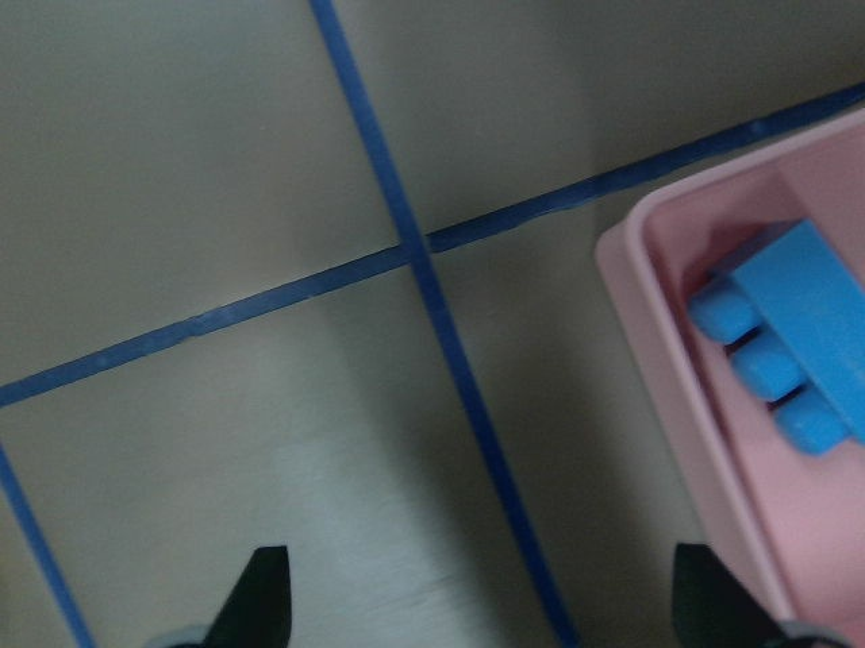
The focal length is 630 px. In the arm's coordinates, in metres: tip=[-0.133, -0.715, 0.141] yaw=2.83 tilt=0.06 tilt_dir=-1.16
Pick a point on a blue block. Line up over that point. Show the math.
Blue block: at (781, 293)
Going straight down, the gripper lands at: (476, 423)
Error right in the image ≈ 0.126 m
Error up in the image ≈ 0.062 m
Image right, in the arm's axes = (cos(yaw), sin(yaw)) = (cos(2.83), sin(2.83)) = (-0.952, 0.307)
Image up, in the arm's axes = (-sin(yaw), cos(yaw)) = (-0.307, -0.952)
Move = error right · image right + error up · image up = 0.126 · (-0.952, 0.307) + 0.062 · (-0.307, -0.952) = (-0.139, -0.020) m
Goal = tip + move = (-0.133, -0.715) + (-0.139, -0.020) = (-0.272, -0.735) m
Length of the move = √((-0.139)² + (-0.020)²) = 0.140 m
Lined up before the move (within 0.02 m)? 0.140 ≥ 0.02, so no
